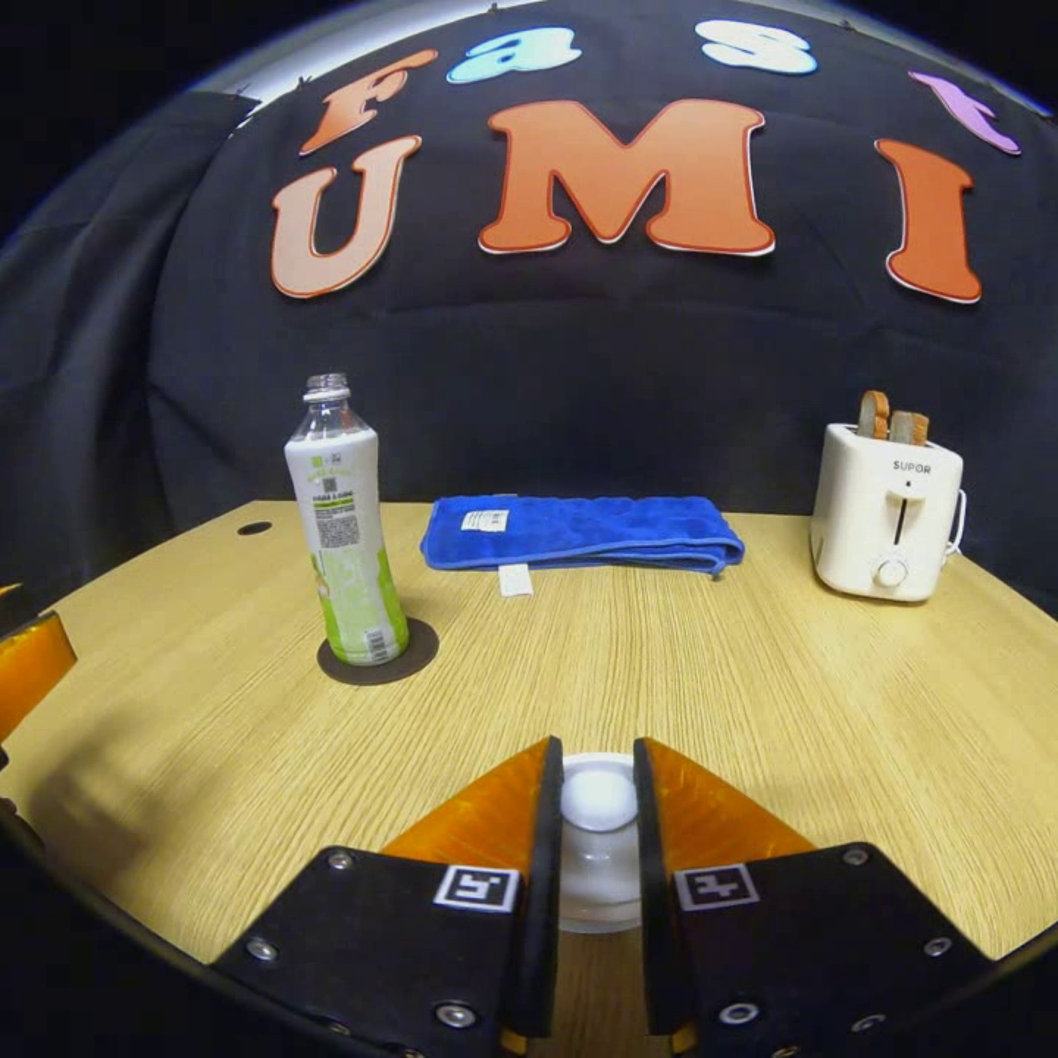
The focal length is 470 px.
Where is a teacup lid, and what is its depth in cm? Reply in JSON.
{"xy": [598, 794], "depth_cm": 11.8}
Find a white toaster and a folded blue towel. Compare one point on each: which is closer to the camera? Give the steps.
White toaster: pixel (883, 512), depth ≈ 36.1 cm
Folded blue towel: pixel (581, 532), depth ≈ 50.1 cm
Compare the depths: 36.1 < 50.1
Closer to the camera: white toaster
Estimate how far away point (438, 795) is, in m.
0.187
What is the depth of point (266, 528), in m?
0.551
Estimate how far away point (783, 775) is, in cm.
20.1
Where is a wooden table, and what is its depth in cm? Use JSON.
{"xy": [822, 691], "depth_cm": 26.8}
